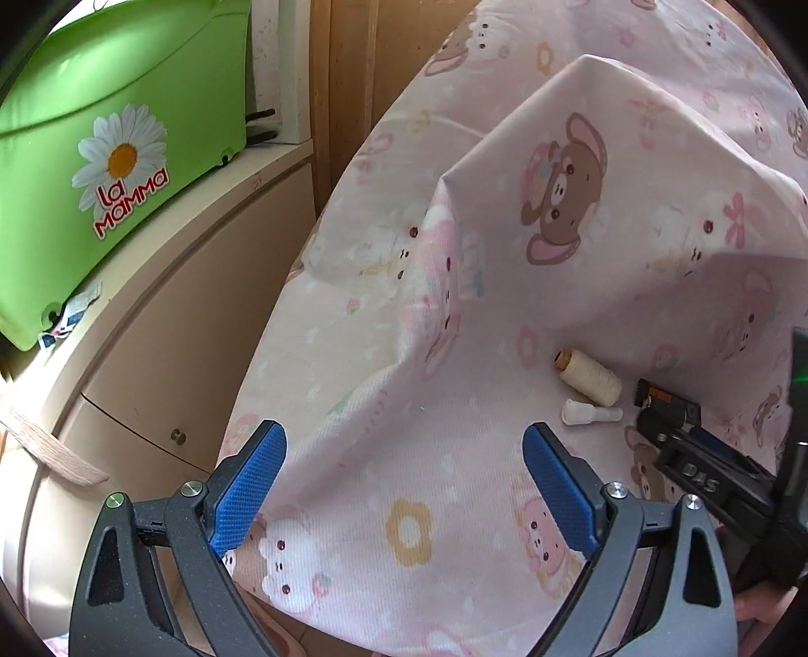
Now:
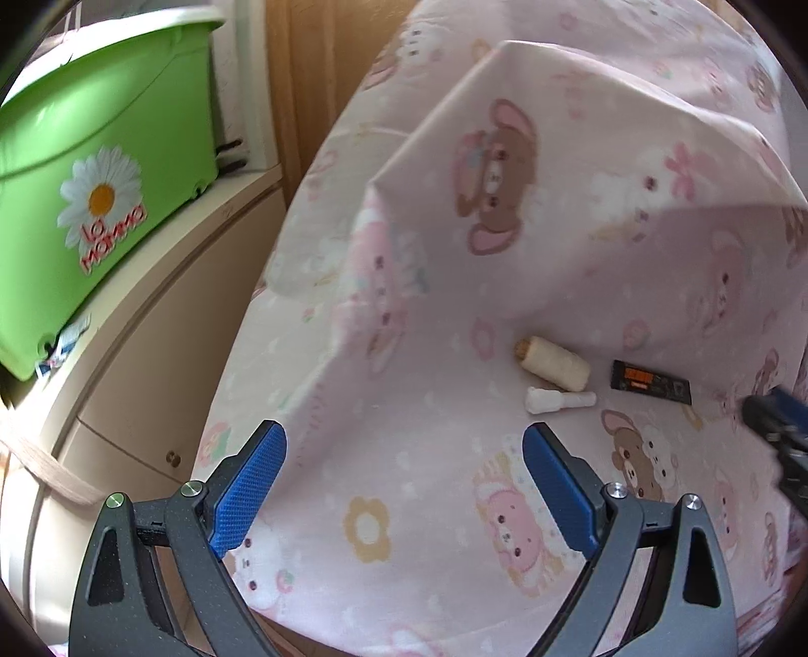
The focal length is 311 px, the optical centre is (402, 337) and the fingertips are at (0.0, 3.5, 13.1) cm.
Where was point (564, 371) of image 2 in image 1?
[600, 387]
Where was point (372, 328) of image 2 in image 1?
[437, 332]
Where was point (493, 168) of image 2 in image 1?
[560, 181]
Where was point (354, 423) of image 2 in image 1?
[402, 425]
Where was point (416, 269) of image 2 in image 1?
[475, 272]
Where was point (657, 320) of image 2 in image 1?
[686, 346]
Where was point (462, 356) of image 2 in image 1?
[506, 362]
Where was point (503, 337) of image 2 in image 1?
[546, 346]
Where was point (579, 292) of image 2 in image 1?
[622, 311]
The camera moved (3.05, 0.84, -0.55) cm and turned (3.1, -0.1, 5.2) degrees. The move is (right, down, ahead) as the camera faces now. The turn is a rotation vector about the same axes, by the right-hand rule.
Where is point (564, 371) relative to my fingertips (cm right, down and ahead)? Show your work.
Match in image 1: (600, 387)
Lens distortion: too large to triangulate
Depth by eye: about 17.8 cm
Right of the camera: about 10.3 cm
Down from the camera: about 2.2 cm
Offset = (right, down, depth) - fingertips = (10.3, 2.2, 17.8) - (0.0, 3.5, 13.1) = (10.3, -1.3, 4.7) cm
Between the fingers? no
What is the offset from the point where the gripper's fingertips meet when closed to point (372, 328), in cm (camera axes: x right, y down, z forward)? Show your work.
Match in image 1: (437, 332)
Lens distortion: small
Without the rotation = (437, 332) rotated by (-3.1, 0.1, -5.2) degrees = (438, 346)
Shift in x = 438 - 372 = 66 px
Pixels from centre = 438 - 402 = 36 px
Depth = (focal length * move right - pixels from centre * move ahead) / shift = (311 * 3.05 - 36 * (-0.55)) / 66 = (948.55 - (-19.8)) / 66 = 968.35 / 66 = 14.7 cm
Right of the camera = (x - centre x) * depth / focal length = (372 - 402) * 14.7 / 311 = -1.4 cm
Down from the camera = (y - centre y) * depth / focal length = (328 - 337) * 14.7 / 311 = -0.4 cm
Offset = (right, down, depth) - fingertips = (-1.4, -0.4, 14.7) - (0.0, 3.5, 13.1) = (-1.4, -3.9, 1.6) cm
Between the fingers? no
